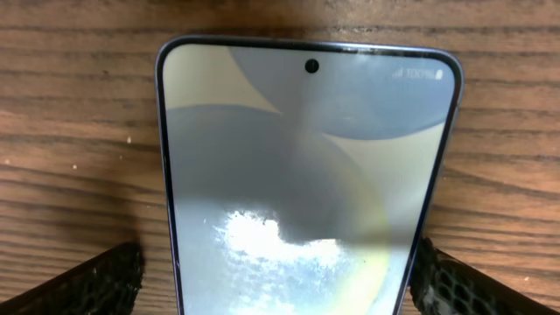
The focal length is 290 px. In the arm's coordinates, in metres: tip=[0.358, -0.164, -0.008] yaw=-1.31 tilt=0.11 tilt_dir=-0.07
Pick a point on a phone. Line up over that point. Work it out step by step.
Phone: pixel (306, 123)
Where the gripper would land: (277, 258)
Error right in the picture ≈ 0.008 m
Error up in the picture ≈ 0.048 m
Picture right, in the arm's axes = (cos(yaw), sin(yaw)) = (cos(-1.31), sin(-1.31)) = (0.258, -0.966)
Picture up, in the arm's axes = (-sin(yaw), cos(yaw)) = (0.966, 0.258)
Move = error right × picture right + error up × picture up = 0.008 × (0.258, -0.966) + 0.048 × (0.966, 0.258) = (0.048, 0.005) m
Target = tip + move = (0.358, -0.164) + (0.048, 0.005) = (0.406, -0.159) m
Length of the move = √(0.048² + 0.005²) = 0.048 m
Lined up already (within 0.02 m)? 0.048 ≥ 0.02, so no
